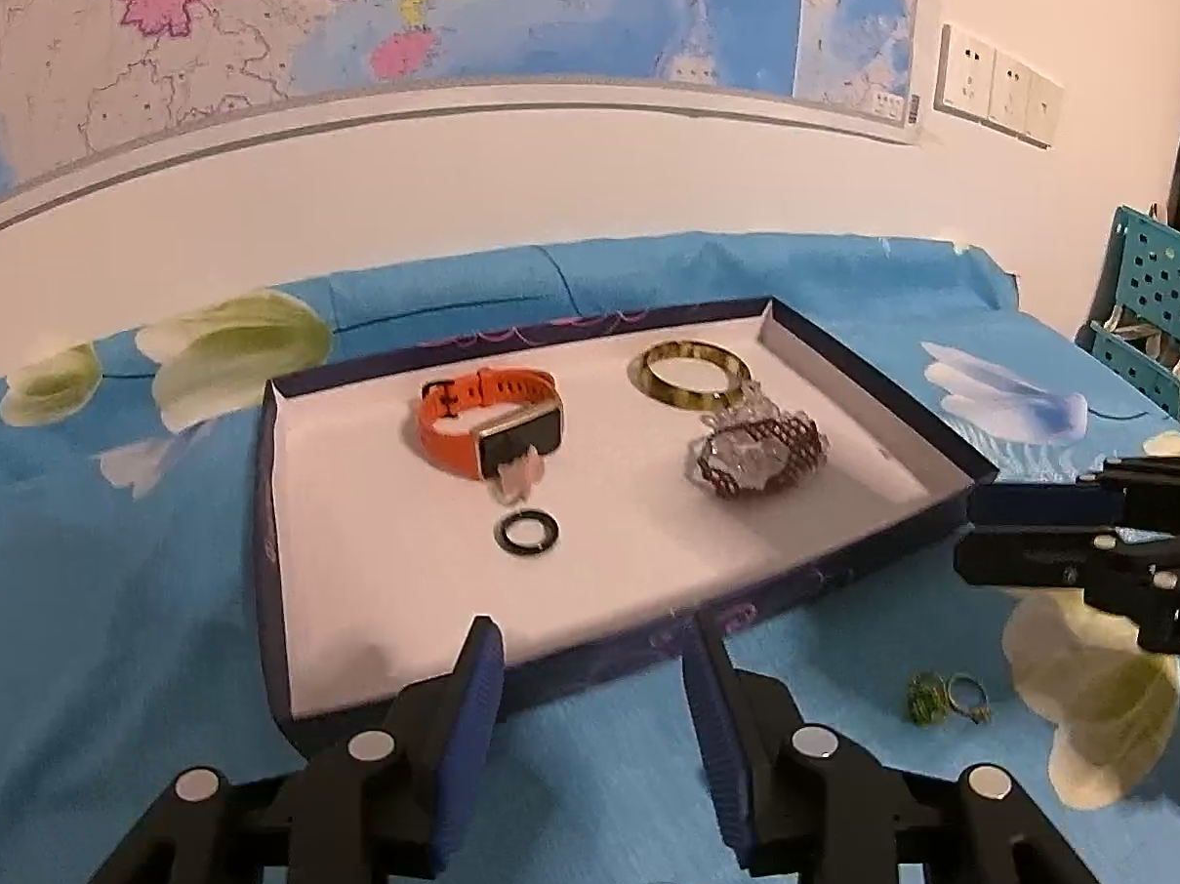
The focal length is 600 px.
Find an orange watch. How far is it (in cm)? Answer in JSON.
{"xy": [473, 454], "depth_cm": 24.0}
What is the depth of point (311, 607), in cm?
19.3
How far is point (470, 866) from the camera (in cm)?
13.4
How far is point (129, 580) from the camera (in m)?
0.191
